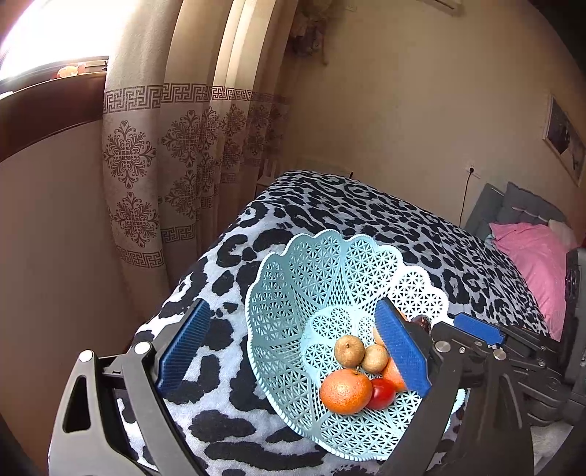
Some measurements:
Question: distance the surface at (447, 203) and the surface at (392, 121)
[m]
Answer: Best guess: 0.792 metres.

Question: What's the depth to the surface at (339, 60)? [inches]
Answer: Maybe 46.8 inches.

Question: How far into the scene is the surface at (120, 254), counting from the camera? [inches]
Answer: Roughly 19.6 inches.

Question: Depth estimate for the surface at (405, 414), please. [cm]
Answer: The camera is 13.0 centimetres from the surface at (405, 414).

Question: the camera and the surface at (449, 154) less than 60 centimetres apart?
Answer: no

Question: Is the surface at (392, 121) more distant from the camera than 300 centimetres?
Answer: no

